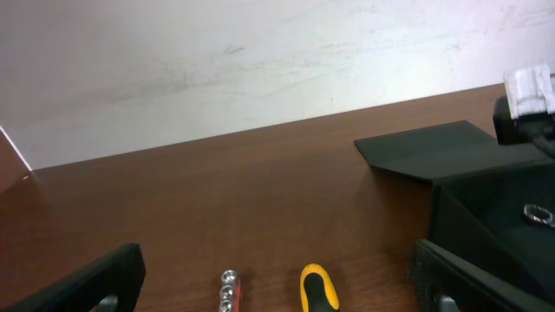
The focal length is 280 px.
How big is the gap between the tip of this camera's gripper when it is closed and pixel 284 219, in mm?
270

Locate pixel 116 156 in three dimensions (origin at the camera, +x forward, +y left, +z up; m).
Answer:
(0.623, 0.361, 0.001)

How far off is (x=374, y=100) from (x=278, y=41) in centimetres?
24.7

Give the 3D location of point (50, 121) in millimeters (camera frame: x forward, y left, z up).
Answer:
(584, 478, 73)

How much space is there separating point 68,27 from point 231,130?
352 mm

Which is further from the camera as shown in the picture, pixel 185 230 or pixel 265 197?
pixel 265 197

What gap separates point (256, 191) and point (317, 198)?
0.095 meters

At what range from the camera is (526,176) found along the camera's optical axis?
0.258 m

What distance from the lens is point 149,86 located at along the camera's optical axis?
1.866 feet

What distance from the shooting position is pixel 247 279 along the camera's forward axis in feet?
0.956

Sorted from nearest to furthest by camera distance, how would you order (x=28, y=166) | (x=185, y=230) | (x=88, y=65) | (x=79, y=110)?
(x=185, y=230) < (x=88, y=65) < (x=79, y=110) < (x=28, y=166)

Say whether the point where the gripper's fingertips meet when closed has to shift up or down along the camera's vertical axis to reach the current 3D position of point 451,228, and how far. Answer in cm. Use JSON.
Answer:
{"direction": "down", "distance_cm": 2.8}

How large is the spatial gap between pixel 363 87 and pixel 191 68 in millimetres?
363

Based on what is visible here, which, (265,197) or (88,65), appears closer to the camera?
(265,197)

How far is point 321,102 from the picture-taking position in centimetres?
61.8

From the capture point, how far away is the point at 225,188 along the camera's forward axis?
444 mm

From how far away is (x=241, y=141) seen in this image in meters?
0.582

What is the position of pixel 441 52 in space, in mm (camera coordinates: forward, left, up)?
(586, -343, 219)

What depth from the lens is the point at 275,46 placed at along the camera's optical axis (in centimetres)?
55.4

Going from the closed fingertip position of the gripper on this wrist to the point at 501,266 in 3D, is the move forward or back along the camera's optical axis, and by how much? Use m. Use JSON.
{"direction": "forward", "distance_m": 0.096}

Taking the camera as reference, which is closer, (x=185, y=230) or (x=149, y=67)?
(x=185, y=230)

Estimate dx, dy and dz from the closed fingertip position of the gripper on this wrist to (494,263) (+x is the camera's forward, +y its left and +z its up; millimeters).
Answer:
(102, -154, -42)

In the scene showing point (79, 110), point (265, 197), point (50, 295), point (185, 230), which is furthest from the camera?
point (79, 110)

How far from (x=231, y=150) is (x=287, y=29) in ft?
0.847

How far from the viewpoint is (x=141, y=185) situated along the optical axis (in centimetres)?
49.1

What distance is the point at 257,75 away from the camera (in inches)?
22.77

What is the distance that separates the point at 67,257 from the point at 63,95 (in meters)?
0.360
